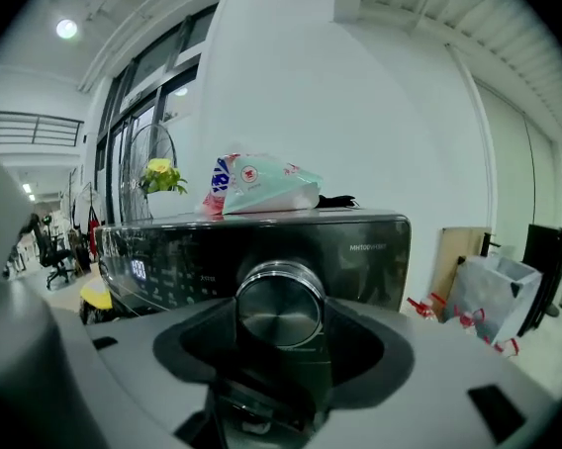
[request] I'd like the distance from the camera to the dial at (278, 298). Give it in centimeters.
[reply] 9.6 cm or so.
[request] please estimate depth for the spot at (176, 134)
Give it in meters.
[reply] The depth is 1.344 m.
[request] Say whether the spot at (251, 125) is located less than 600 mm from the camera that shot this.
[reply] no
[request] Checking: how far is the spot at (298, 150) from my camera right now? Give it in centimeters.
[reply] Maybe 81.6 cm.
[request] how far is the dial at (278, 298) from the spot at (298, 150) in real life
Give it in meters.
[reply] Looks like 0.871 m.
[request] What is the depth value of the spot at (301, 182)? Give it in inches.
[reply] Looks like 8.6 in.
